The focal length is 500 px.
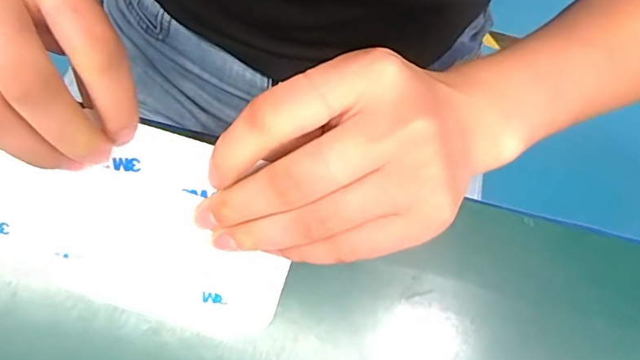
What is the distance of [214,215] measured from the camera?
19.5 centimetres

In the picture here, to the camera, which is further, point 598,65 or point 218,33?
point 218,33

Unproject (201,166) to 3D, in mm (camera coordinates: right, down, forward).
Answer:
(-50, -6, 198)

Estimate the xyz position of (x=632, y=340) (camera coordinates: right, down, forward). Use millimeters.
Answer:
(252, 131, 469)

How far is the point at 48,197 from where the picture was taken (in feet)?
0.668

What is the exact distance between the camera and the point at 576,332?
0.499 meters

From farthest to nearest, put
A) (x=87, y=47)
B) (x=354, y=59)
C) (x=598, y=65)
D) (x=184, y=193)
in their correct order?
1. (x=598, y=65)
2. (x=184, y=193)
3. (x=354, y=59)
4. (x=87, y=47)

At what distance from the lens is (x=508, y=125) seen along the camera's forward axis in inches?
9.23

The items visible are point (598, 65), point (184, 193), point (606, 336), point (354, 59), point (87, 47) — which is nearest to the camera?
point (87, 47)

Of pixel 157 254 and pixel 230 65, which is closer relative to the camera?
pixel 157 254

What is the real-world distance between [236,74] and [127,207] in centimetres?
17.1

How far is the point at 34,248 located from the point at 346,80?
0.161 m

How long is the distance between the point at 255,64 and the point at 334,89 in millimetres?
184

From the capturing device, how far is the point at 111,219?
209mm

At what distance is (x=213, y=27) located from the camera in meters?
0.329

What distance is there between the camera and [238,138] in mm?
172

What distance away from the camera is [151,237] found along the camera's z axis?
213 mm

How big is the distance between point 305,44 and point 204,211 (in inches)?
5.76

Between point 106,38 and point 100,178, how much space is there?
0.067m

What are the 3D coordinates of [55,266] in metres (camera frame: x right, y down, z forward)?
(-0.124, 0.040, 0.216)

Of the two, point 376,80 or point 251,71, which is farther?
point 251,71

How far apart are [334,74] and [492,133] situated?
0.301 feet

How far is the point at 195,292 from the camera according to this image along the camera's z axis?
0.220 m
